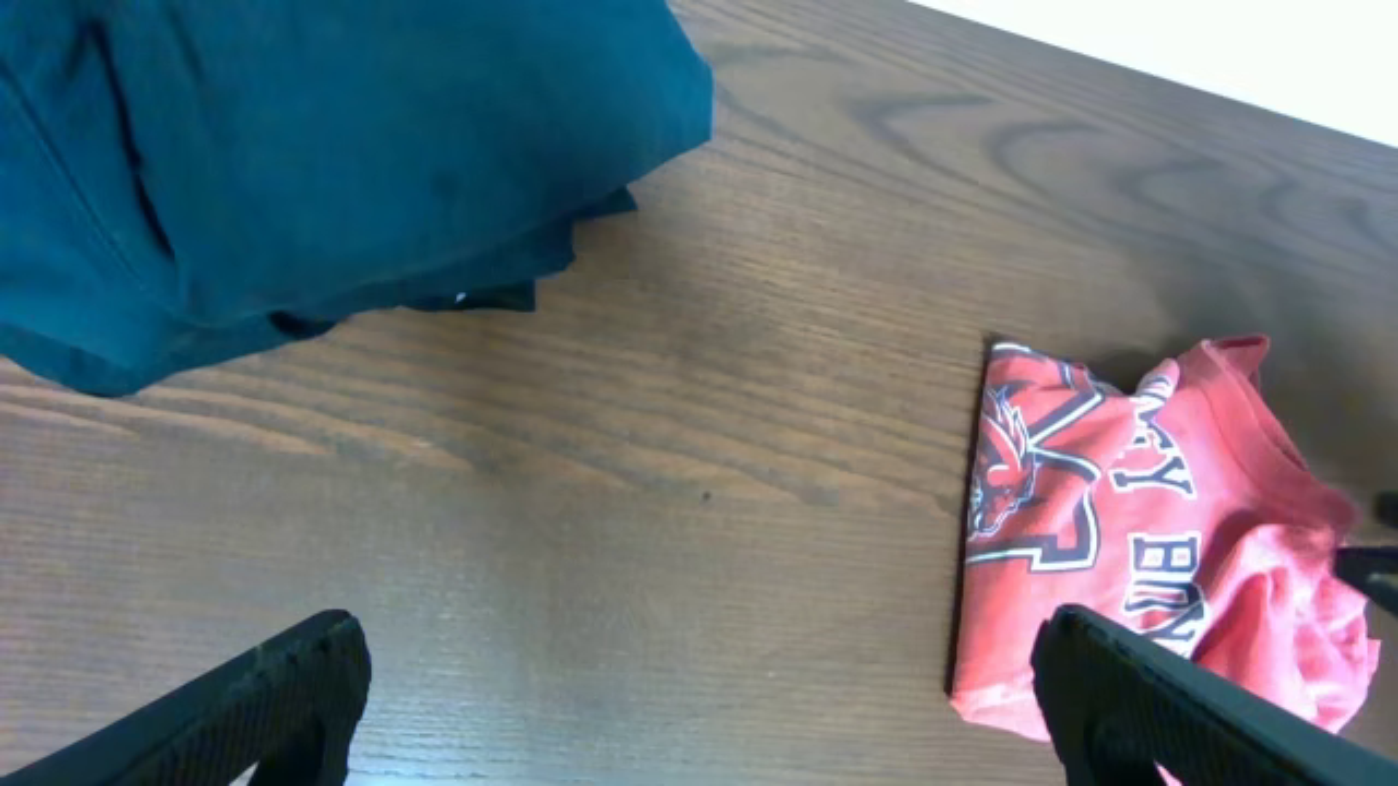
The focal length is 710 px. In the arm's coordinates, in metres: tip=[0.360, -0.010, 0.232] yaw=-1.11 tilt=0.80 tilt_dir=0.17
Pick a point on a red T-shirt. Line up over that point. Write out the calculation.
Red T-shirt: at (1152, 514)
Spot straight below the gripper: (543, 623)
Gap right in the picture ≈ 0.302 m
Gap up in the picture ≈ 0.055 m
Picture right, in the arm's axes = (cos(yaw), sin(yaw)) = (cos(-1.11), sin(-1.11)) = (0.445, -0.896)
Picture up, in the arm's axes = (-sin(yaw), cos(yaw)) = (0.896, 0.445)
Move = gap right * picture right + gap up * picture up = 0.302 * (0.445, -0.896) + 0.055 * (0.896, 0.445) = (0.184, -0.246) m
Goal = tip + move = (0.360, -0.010) + (0.184, -0.246) = (0.544, -0.256) m
Distance to move = sqrt(0.184^2 + (-0.246)^2) = 0.307 m
Lined up before moving (within 0.02 m)? 0.307 >= 0.02, so no
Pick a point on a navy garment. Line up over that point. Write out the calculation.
Navy garment: at (293, 162)
Spot straight below the gripper: (543, 623)
Gap right in the picture ≈ -0.101 m
Gap up in the picture ≈ 0.141 m
Picture right, in the arm's axes = (cos(yaw), sin(yaw)) = (cos(-1.11), sin(-1.11)) = (0.445, -0.896)
Picture up, in the arm's axes = (-sin(yaw), cos(yaw)) = (0.896, 0.445)
Move = gap right * picture right + gap up * picture up = -0.101 * (0.445, -0.896) + 0.141 * (0.896, 0.445) = (0.081, 0.153) m
Goal = tip + move = (0.360, -0.010) + (0.081, 0.153) = (0.441, 0.143) m
Distance to move = sqrt(0.081^2 + 0.153^2) = 0.173 m
Lined up before moving (within 0.02 m)? 0.173 >= 0.02, so no
